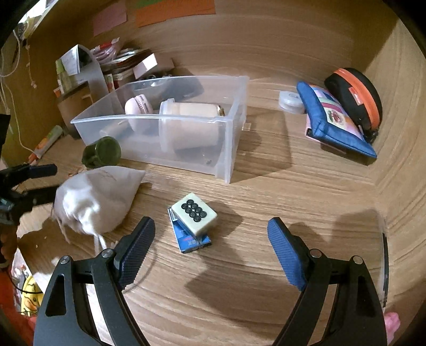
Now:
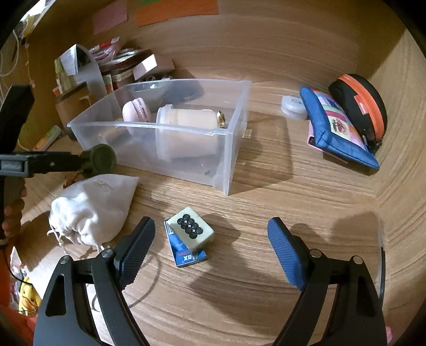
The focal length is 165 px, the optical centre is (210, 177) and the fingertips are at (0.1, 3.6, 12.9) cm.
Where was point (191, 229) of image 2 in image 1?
[195, 213]
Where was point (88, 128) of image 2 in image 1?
[91, 123]
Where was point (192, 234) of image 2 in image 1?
[196, 217]
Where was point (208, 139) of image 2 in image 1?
[209, 127]
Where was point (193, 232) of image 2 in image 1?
[197, 216]
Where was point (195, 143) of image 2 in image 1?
[197, 133]
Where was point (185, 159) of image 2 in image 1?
[187, 150]
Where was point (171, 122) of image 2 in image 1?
[174, 113]
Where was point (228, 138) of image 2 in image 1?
[228, 126]
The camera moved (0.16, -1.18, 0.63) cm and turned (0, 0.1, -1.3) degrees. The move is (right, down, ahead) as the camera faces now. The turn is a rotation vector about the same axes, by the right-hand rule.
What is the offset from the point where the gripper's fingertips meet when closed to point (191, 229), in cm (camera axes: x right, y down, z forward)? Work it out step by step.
Match in image 1: (195, 213)
Lens distortion: too large to triangulate
Depth by eye: about 12.4 cm
Right of the camera: about -1.5 cm
Down from the camera: about 4.1 cm
Offset = (right, down, depth) - fingertips = (-1.5, 4.1, 12.4) - (0.1, 3.6, 12.9) = (-1.6, 0.5, -0.5) cm
Would closing now pinch that exact spot? yes
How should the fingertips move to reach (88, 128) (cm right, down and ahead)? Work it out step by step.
Match in image 1: (91, 123)
Lens distortion: too large to triangulate
Depth by eye: about 16.4 cm
Right of the camera: about -15.9 cm
Down from the camera: about -6.4 cm
Offset = (right, down, depth) - fingertips = (-15.9, -6.4, 16.4) - (0.1, 3.6, 12.9) = (-16.0, -10.0, 3.5) cm
Would closing now pinch that exact spot? no
